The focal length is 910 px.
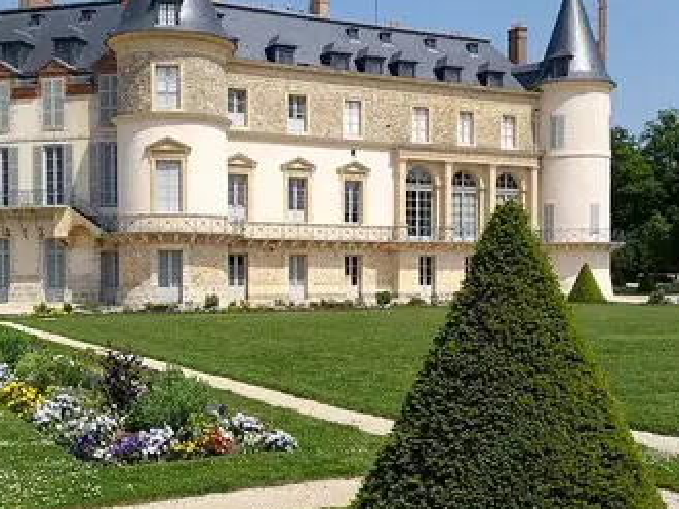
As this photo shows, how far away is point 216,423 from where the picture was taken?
8.01 meters

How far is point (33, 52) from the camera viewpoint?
120 feet

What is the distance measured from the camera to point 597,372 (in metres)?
4.14

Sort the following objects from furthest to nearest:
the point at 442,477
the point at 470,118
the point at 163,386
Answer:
the point at 470,118 → the point at 163,386 → the point at 442,477

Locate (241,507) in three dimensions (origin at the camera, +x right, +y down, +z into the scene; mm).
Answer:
(-674, 1736, 6146)

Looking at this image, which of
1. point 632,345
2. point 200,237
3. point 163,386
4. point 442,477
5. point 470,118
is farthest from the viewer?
point 470,118

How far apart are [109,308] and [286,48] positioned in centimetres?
1276

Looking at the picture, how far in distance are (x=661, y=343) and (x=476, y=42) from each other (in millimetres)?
28144

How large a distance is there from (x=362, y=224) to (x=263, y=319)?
13.4m

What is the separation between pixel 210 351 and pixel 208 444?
26.8 ft

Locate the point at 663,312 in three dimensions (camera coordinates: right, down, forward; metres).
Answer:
(9.89, 1.81, 28.40)

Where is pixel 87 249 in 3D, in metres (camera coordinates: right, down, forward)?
(-9.46, -0.19, 33.85)

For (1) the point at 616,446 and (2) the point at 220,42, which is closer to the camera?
(1) the point at 616,446

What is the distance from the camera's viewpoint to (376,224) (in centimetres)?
3851

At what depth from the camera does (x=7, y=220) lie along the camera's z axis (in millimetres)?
34715

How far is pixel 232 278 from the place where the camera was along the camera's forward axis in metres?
35.4

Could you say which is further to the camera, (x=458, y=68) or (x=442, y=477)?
(x=458, y=68)

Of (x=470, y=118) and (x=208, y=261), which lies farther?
(x=470, y=118)

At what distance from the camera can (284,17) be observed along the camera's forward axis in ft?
127

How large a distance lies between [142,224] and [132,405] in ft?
79.6

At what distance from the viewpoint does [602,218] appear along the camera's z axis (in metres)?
40.7

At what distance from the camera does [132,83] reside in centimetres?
3229

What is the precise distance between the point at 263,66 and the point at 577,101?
46.3 ft
